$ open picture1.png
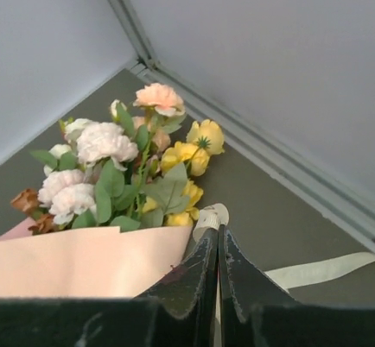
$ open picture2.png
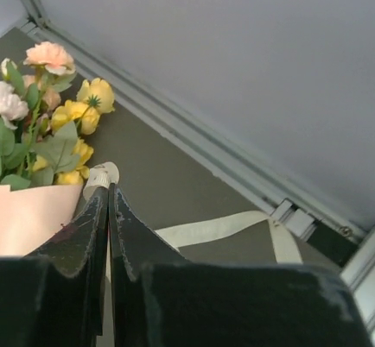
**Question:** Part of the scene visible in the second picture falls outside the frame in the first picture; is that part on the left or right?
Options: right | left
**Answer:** right

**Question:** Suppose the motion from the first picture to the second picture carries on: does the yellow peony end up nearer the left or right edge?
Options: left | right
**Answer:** left

